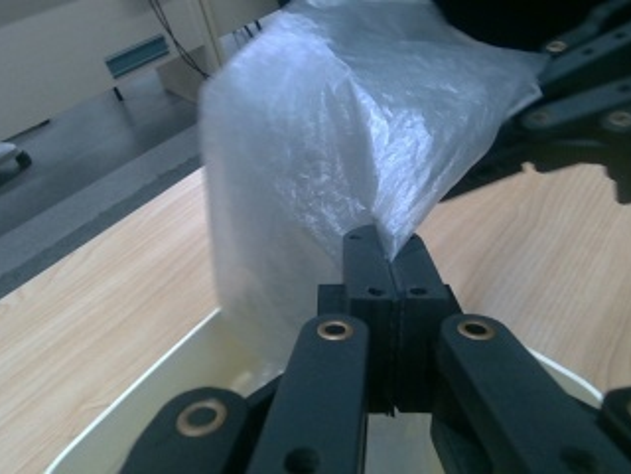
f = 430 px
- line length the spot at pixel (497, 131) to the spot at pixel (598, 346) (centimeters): 24.6
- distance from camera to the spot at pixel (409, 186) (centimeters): 10.4
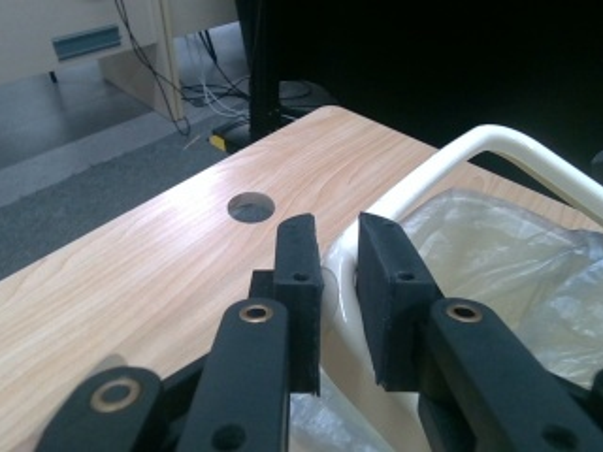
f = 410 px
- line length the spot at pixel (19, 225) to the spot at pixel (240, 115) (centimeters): 90.2
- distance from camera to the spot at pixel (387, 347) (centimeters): 7.8
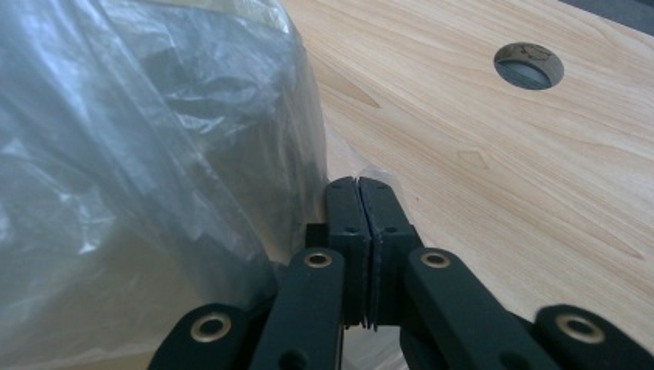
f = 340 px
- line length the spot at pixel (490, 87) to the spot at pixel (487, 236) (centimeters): 11.6
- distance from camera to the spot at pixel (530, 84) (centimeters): 24.6
